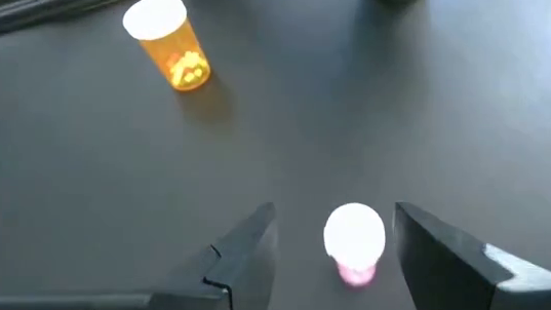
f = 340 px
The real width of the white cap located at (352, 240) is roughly 3 centimetres.
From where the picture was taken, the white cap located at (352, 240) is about 15 centimetres away.
